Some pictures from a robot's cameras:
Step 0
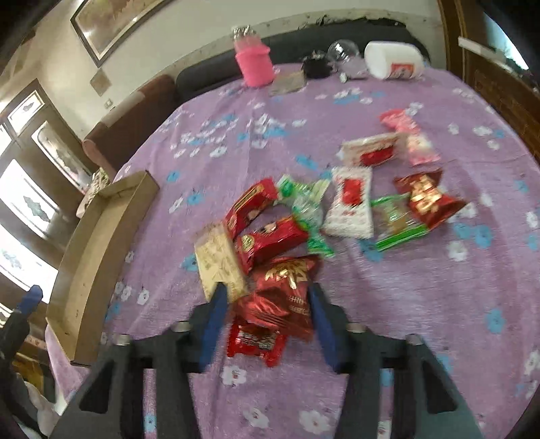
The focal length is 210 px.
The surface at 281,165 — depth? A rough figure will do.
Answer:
Approximately 22 centimeters.
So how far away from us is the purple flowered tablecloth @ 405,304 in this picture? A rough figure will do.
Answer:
Approximately 11 centimeters.
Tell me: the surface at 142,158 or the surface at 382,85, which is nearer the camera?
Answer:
The surface at 382,85.
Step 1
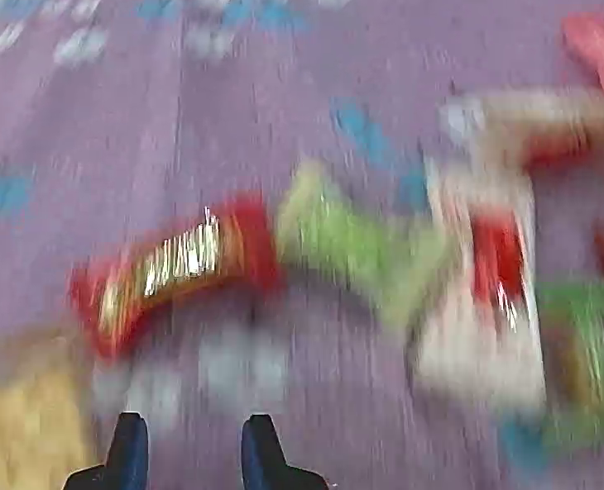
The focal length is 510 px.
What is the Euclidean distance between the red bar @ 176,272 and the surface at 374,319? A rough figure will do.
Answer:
Approximately 6 centimeters.
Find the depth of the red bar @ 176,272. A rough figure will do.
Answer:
Approximately 14 centimeters.
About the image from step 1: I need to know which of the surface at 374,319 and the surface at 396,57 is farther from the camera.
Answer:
The surface at 396,57.
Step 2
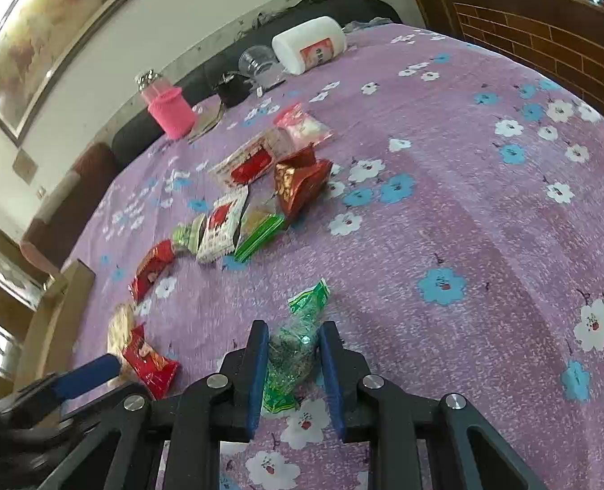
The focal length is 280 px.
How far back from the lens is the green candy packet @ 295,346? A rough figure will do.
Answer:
Approximately 11 centimeters.
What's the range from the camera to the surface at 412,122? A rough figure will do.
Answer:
Approximately 20 centimeters.
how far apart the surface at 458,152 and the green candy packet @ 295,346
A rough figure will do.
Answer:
Approximately 16 centimeters.
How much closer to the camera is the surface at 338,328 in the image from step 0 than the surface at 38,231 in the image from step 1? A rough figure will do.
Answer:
9 centimeters.
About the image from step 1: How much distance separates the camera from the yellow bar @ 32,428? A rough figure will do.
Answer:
Approximately 12 centimeters.
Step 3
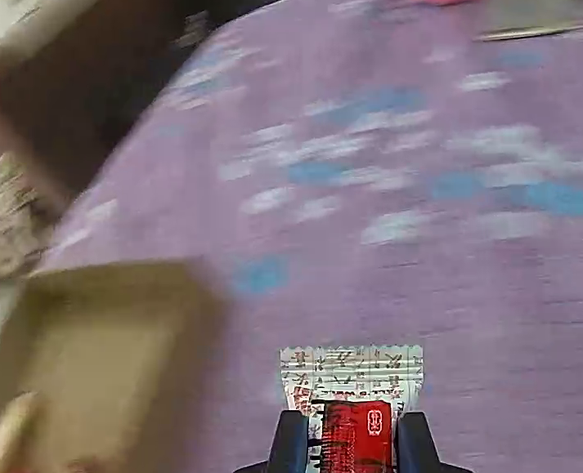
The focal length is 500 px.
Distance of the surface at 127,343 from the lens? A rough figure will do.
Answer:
Approximately 32 centimeters.
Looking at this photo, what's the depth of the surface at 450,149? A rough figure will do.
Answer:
Approximately 29 centimeters.
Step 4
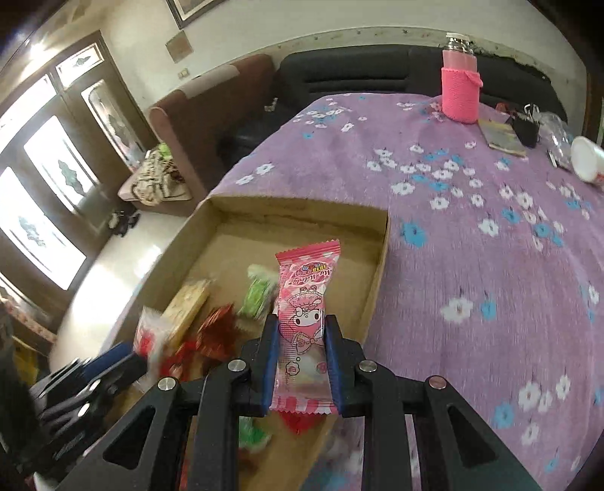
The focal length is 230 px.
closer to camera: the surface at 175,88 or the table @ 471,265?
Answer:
The table @ 471,265.
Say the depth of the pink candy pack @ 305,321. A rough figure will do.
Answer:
Approximately 11 centimeters.
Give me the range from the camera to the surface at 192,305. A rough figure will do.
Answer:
Approximately 19 centimeters.
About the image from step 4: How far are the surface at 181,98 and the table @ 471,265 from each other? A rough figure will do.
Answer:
Approximately 129 centimeters.
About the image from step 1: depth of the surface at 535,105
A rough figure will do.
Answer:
Approximately 15 centimeters.
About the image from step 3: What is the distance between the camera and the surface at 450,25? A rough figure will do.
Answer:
Approximately 41 centimeters.
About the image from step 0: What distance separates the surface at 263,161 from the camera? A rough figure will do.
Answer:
Approximately 24 centimeters.
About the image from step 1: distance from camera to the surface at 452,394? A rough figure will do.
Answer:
Approximately 14 centimeters.
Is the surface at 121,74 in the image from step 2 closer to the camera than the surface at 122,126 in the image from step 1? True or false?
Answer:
False.
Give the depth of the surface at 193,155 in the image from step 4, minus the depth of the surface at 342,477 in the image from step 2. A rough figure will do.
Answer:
97 centimeters.
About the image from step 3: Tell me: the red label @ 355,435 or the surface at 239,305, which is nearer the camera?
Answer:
The red label @ 355,435.
